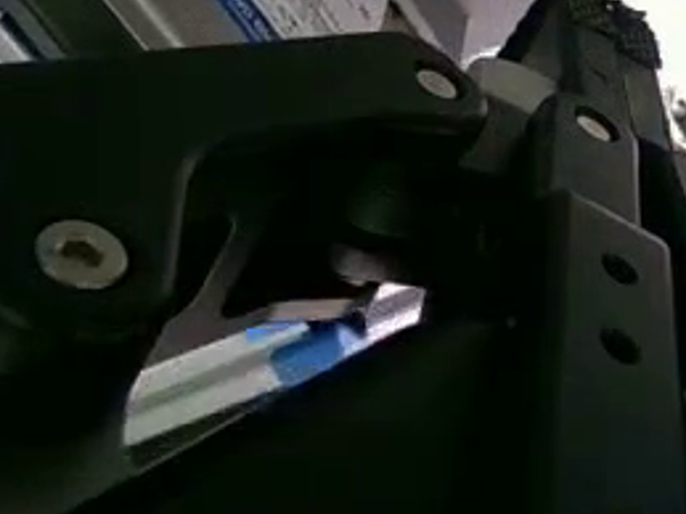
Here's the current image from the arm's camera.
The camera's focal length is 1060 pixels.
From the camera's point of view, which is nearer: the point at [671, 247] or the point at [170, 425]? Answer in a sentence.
Looking at the point at [671, 247] and the point at [170, 425], the camera sits closer to the point at [671, 247].
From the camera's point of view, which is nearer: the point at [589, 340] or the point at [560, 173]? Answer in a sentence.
Looking at the point at [589, 340] and the point at [560, 173], the camera sits closer to the point at [589, 340].
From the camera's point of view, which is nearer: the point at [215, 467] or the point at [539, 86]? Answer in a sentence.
Looking at the point at [215, 467] and the point at [539, 86], the camera sits closer to the point at [215, 467].
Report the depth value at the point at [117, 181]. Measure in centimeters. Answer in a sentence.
The distance from the camera to the point at [117, 181] is 8.3 cm.
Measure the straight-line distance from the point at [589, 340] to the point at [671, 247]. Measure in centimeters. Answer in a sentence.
The Euclidean distance from the point at [589, 340] to the point at [671, 247] measures 3.8 cm.
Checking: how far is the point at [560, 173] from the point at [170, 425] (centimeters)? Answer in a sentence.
Measured point to point, the point at [560, 173] and the point at [170, 425] are 41.1 cm apart.
